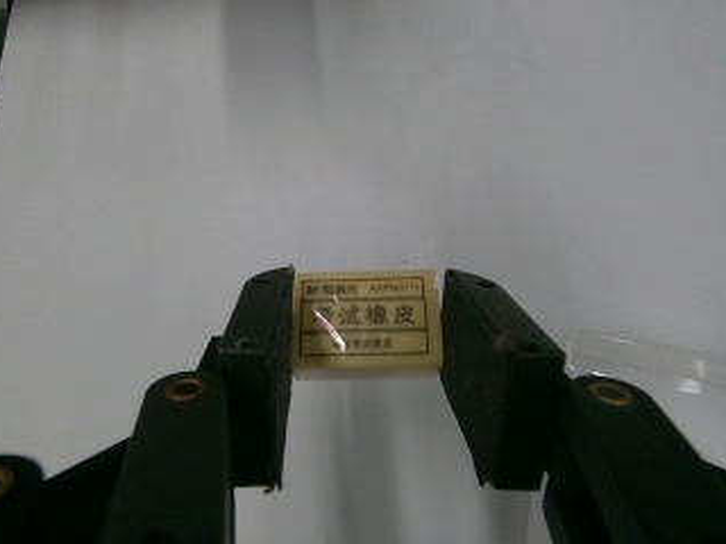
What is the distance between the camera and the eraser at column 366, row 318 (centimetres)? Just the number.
9.1

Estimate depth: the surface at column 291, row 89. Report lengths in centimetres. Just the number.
20.3

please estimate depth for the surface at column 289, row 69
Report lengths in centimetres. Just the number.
20.7

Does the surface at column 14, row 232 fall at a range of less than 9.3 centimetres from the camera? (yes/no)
no

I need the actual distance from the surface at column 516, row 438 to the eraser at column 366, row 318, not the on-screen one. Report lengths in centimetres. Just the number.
3.3

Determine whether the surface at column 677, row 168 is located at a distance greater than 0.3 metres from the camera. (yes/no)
no

